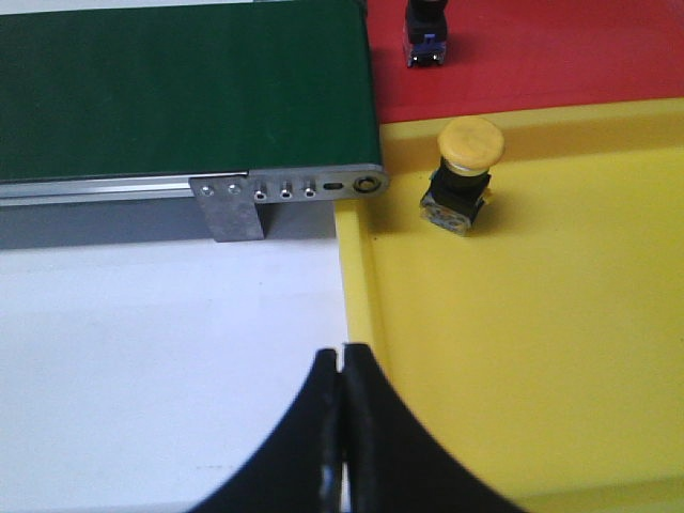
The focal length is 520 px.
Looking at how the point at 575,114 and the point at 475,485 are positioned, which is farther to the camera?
the point at 575,114

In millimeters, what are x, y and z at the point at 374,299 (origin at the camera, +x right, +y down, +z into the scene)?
(22, 34, 317)

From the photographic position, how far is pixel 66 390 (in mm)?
308

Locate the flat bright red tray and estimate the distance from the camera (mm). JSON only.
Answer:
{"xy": [556, 55], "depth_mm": 445}

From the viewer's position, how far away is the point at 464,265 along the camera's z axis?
0.342m

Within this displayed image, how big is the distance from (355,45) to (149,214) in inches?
7.17

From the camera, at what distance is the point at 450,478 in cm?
6.6

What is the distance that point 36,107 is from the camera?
12.79 inches

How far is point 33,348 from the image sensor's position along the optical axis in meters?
0.321

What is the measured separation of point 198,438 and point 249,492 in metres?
0.251

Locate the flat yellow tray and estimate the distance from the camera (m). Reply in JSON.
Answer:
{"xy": [534, 354], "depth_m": 0.311}

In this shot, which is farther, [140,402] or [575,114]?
[575,114]

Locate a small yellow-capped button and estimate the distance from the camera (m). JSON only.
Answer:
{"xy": [462, 172], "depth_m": 0.299}

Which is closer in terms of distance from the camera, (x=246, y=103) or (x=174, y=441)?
(x=174, y=441)

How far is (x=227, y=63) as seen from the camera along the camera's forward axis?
34.4 cm

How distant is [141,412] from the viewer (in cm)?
30.1

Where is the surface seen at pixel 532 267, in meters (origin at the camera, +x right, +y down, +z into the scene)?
(0.125, 0.015, 0.340)

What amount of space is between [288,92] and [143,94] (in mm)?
90

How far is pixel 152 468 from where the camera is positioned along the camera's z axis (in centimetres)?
28.6

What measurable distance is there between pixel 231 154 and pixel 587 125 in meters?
0.244
